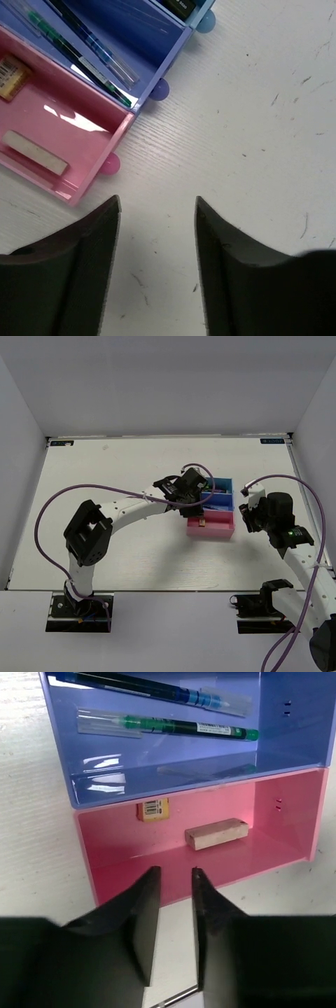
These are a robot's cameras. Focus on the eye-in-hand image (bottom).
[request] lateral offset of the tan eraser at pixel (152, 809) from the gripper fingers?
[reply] left: 2.0 cm
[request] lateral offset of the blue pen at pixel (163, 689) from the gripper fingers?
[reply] left: 1.1 cm
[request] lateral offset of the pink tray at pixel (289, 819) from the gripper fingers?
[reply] right: 9.1 cm
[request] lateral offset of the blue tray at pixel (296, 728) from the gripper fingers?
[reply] right: 8.5 cm
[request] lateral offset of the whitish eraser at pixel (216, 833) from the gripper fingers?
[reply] right: 3.1 cm
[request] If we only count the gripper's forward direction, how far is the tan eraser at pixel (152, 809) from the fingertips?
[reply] ~7.0 cm
